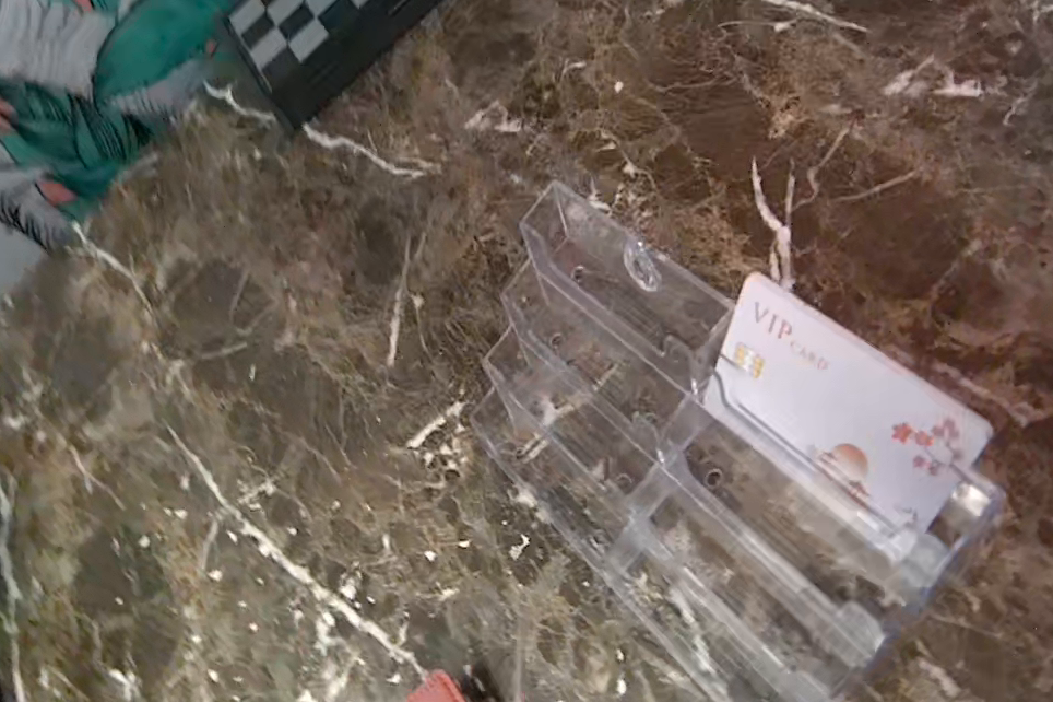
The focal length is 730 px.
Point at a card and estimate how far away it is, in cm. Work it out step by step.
Position in the image: (855, 413)
Edge pixels: (806, 455), (874, 349)
Size in the image = √((874 − 806)² + (455 − 349)²) = 126 px
Real size ≈ 4.2 cm
Distance from the camera = focal length × real size / size in the image = 730 × 4.2 / 126 = 24.3 cm
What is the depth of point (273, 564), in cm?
42.7
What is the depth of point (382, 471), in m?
0.419
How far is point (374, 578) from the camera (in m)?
0.396
